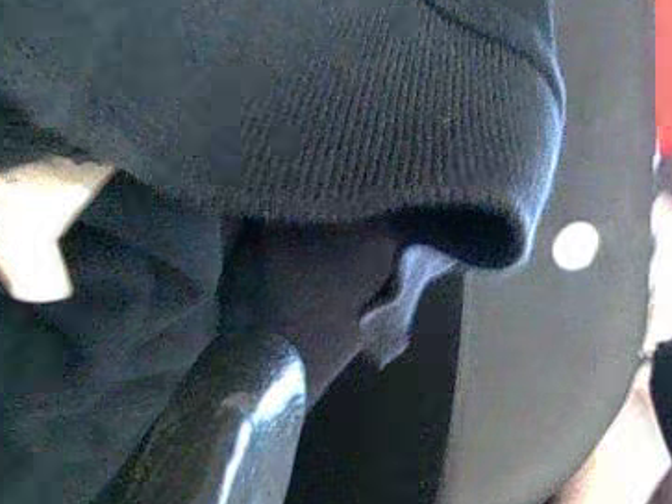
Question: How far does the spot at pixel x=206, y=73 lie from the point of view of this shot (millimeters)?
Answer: 92

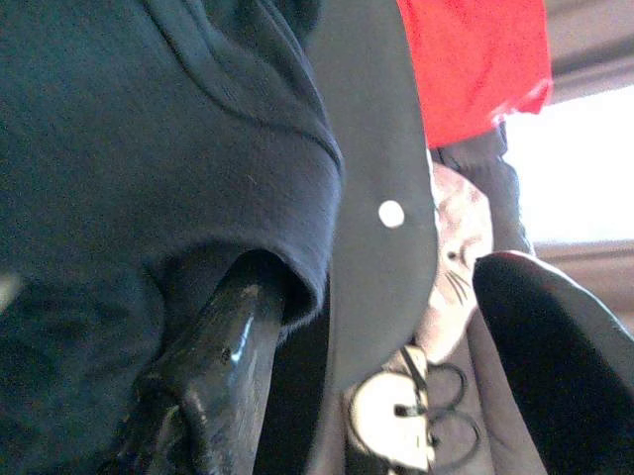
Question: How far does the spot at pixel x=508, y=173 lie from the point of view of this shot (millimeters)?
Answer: 1009

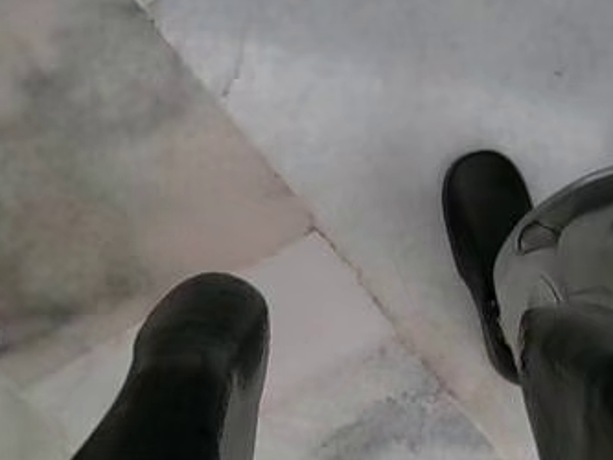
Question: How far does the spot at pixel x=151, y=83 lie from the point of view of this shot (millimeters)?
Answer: 622

